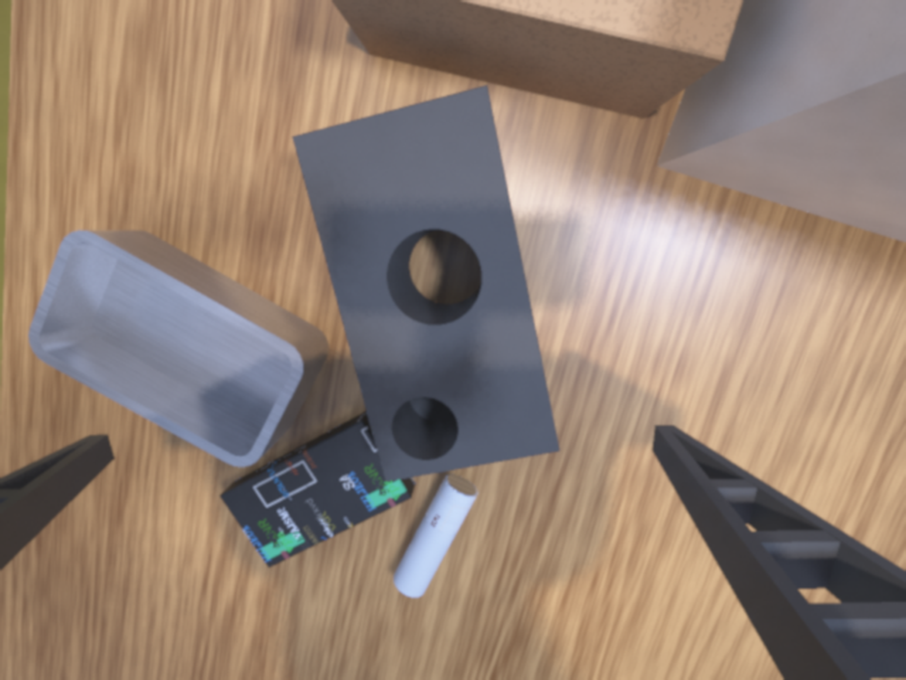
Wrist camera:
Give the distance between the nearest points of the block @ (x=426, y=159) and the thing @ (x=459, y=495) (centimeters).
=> 2.5
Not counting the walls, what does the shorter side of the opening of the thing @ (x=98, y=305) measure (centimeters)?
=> 5.6
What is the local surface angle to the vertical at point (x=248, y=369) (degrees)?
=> 90
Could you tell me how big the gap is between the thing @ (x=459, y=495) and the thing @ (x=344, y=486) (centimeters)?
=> 1.1
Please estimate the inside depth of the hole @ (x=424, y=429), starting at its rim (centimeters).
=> 4.4
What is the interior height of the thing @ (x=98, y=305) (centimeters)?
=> 3.2
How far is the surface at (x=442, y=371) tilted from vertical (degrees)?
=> 90
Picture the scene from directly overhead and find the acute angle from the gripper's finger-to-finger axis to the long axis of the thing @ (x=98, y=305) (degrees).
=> 31
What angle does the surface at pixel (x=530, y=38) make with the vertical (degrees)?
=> 0
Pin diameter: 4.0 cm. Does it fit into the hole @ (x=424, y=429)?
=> Nope.
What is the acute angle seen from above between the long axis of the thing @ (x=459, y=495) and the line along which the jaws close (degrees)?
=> 63
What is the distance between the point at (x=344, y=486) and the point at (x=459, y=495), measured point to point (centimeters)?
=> 5.7
